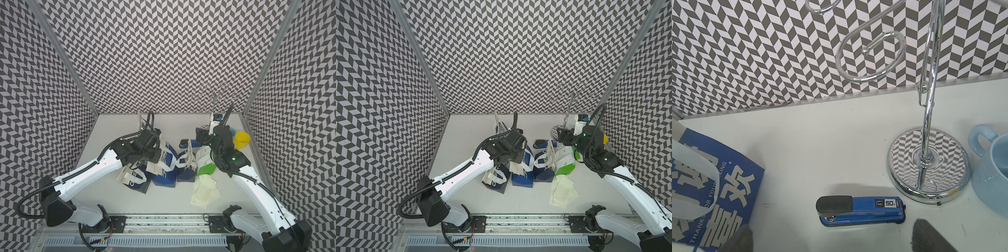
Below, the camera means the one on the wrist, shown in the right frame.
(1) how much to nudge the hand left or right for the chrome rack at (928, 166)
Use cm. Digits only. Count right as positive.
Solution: 20
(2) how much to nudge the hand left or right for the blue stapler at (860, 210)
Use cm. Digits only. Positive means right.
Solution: 7
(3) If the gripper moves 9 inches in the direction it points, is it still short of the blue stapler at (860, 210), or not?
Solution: no
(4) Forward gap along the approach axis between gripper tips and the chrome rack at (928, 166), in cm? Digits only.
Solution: 23
